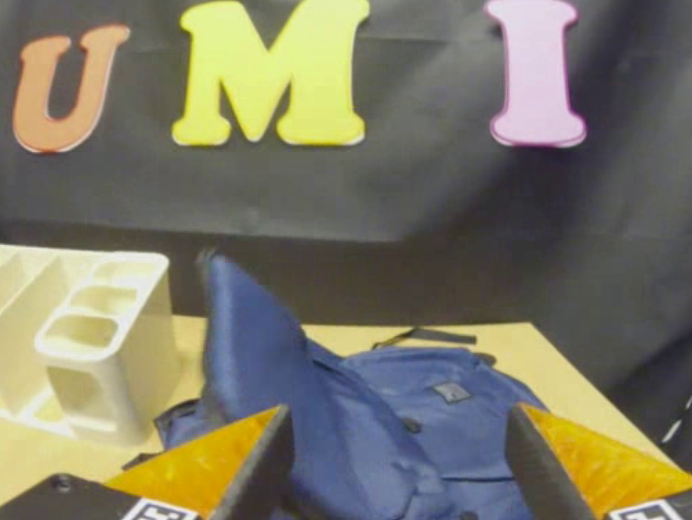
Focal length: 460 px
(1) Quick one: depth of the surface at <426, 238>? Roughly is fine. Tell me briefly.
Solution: I'd say 0.73 meters.
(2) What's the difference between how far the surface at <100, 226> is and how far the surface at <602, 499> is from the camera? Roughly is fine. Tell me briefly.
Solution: The surface at <100, 226> sits 0.72 meters further back.
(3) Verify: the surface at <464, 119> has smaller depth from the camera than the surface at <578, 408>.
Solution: No
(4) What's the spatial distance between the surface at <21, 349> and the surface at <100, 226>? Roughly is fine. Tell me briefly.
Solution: About 0.43 meters, straight-line.
